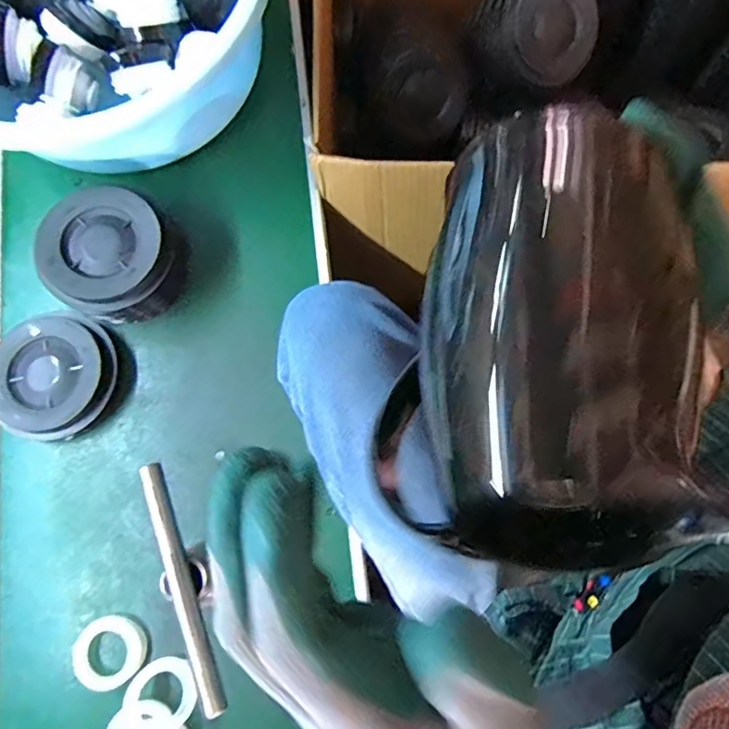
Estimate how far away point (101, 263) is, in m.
0.48
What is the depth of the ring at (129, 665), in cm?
46.7
